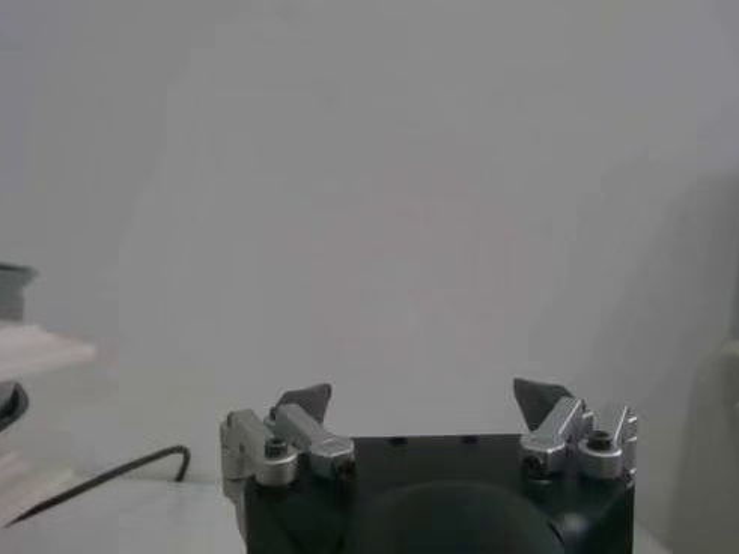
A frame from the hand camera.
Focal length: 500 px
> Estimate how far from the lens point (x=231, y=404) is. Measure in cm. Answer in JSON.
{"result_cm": 53.3}
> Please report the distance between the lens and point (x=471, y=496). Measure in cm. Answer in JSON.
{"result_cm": 12.3}
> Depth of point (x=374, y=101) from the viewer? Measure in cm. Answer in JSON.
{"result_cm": 54.2}
